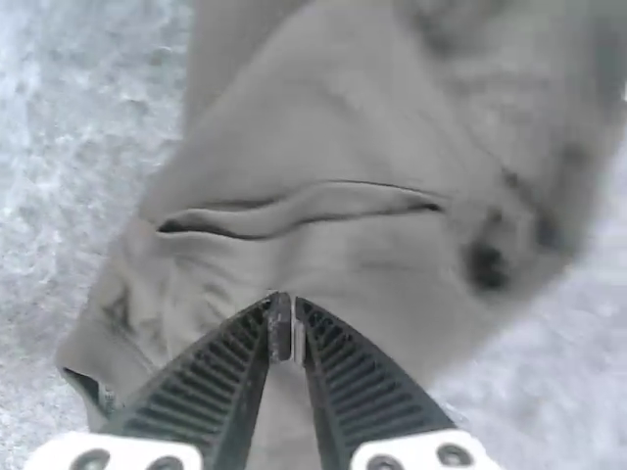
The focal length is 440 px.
Which is closest to the camera between the spot at pixel (434, 392) and the spot at pixel (554, 209)?
the spot at pixel (554, 209)
How far off is the spot at pixel (49, 338) from whoever took this picture?
183 mm
Tell me how far into the scene the spot at pixel (526, 283) sits, measured from the camera.
181 mm
How far would I have to move to get from the spot at pixel (12, 404) to the spot at pixel (310, 313) in a straight line?
161 mm
Is it more than 320 mm from the camera to the spot at pixel (256, 225)?
no
For this image, determine the depth of the spot at pixel (12, 404).
195 mm
Distance, the spot at pixel (526, 283) to the spot at pixel (434, 392)?
63 mm
What's the range from the camera to the spot at pixel (310, 313)?
123 mm
